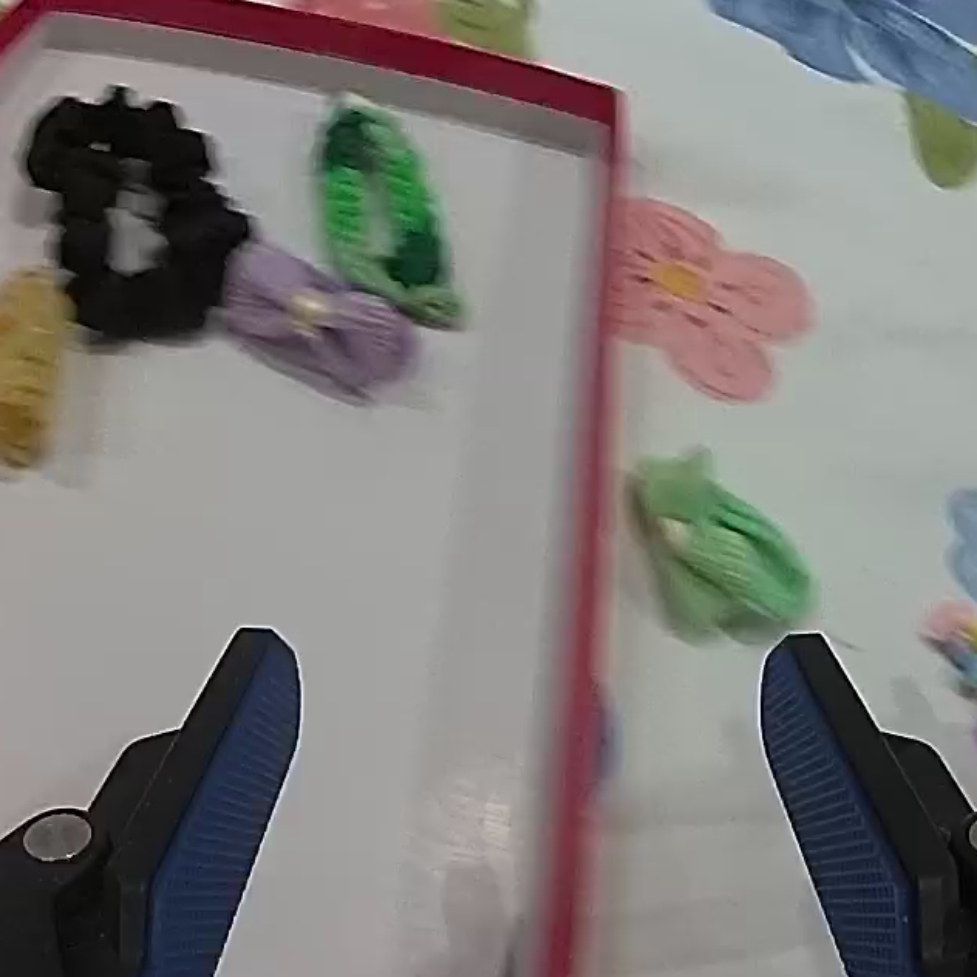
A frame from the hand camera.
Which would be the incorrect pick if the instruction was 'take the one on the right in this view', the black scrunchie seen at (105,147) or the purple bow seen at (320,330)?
the black scrunchie
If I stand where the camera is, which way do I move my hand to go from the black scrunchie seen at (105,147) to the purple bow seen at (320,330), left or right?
right
